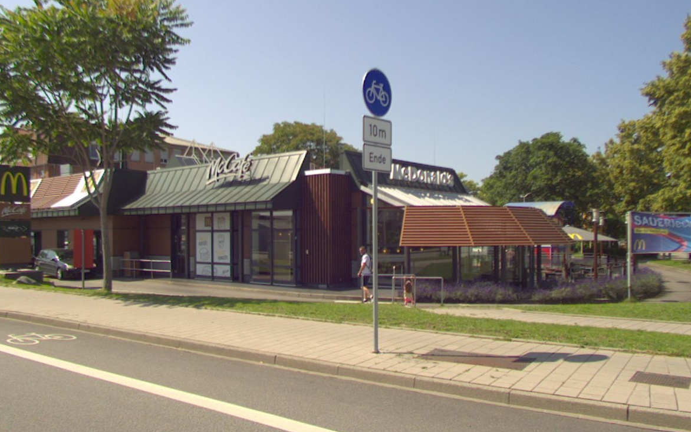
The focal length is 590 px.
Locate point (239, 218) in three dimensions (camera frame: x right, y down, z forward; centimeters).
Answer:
(-470, 10, 2564)

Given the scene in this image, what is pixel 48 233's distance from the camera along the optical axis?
107 ft

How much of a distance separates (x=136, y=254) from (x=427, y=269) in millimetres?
14374

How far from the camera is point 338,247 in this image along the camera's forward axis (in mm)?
22932

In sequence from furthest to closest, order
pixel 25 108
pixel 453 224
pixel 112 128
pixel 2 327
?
pixel 453 224, pixel 112 128, pixel 25 108, pixel 2 327

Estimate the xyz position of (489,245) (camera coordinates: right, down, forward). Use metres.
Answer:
(4.98, 1.01, 20.94)

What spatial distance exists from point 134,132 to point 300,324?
9.58 metres

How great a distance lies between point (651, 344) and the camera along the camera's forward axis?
7678mm

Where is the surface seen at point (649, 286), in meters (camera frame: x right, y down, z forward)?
(11.58, 2.63, 23.48)

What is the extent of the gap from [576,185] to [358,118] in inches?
1747

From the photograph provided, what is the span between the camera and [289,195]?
22932 mm

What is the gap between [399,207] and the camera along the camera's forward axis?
22405 millimetres

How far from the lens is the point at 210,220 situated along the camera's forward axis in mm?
26328

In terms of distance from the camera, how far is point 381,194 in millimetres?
22848

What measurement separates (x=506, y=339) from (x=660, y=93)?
1736 cm

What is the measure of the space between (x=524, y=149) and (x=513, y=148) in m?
3.08

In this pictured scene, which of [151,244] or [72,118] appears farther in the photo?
[151,244]

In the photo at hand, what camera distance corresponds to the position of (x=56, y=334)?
9.81 m

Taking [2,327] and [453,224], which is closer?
[2,327]

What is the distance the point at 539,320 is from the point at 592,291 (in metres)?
11.6

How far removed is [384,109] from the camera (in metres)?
7.49

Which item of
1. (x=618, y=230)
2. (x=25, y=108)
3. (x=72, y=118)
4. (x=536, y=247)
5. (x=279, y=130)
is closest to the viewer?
(x=25, y=108)

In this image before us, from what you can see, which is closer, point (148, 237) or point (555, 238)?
point (555, 238)
